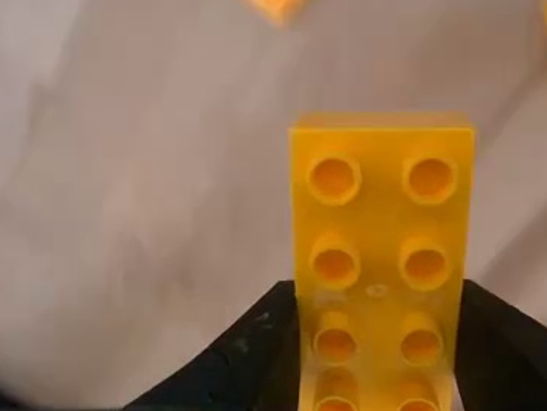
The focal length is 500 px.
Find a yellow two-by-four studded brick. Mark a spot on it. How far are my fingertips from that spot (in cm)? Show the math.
Where the fingertips would meet: at (373, 304), depth ≈ 11.0 cm
Yellow two-by-four studded brick: at (379, 164), depth ≈ 8.3 cm
Forward = object depth - fingertip depth = 8.3 - 11.0 = -2.7 cm
Right of the fingertips ≈ -0.1 cm
Down from the fingertips ≈ -2.8 cm
Total distance = sqrt(forward^2 + right^2 + down^2) = sqrt((-2.7)^2 + (-0.1)^2 + (-2.8)^2) = 3.9 cm
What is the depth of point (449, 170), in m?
0.083
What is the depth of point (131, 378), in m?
0.311
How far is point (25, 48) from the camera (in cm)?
23.7
